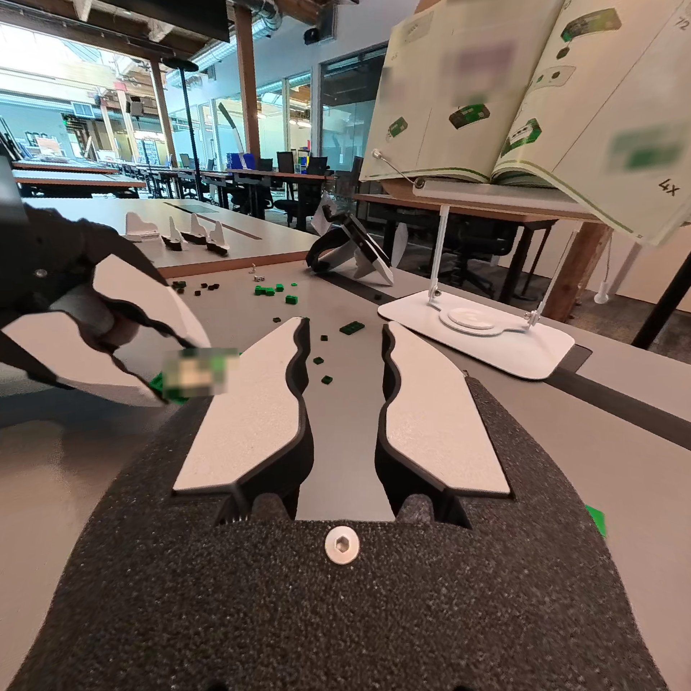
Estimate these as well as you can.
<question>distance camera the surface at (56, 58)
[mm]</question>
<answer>4642mm</answer>
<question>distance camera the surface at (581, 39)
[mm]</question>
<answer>238mm</answer>
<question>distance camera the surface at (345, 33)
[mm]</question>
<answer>4231mm</answer>
